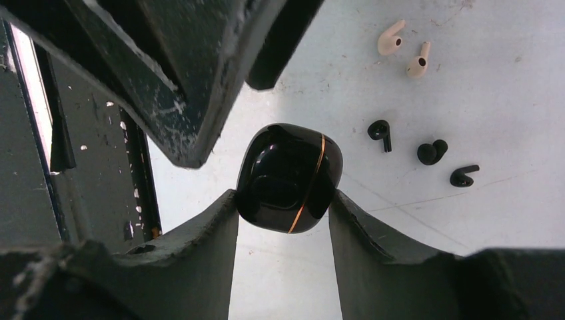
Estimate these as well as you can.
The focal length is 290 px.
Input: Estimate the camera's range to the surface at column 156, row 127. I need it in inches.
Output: 3.5 inches
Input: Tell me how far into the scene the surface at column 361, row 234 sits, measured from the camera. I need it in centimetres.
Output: 8.6 centimetres
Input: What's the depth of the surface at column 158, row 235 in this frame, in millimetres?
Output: 239 millimetres
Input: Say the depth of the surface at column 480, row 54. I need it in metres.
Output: 0.246 metres
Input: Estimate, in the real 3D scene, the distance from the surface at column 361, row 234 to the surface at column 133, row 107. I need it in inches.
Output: 3.0 inches
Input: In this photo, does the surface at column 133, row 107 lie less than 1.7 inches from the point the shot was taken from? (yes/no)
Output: no
